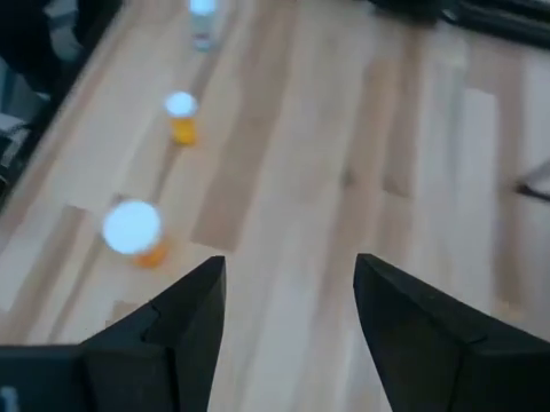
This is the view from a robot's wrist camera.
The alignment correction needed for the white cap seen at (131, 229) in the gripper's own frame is 112 millimeters to the left and 65 millimeters down.
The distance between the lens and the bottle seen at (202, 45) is 456 millimeters.
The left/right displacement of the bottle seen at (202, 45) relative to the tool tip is 80 millimeters to the left.
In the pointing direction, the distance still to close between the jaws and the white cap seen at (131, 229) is 177 millimeters.
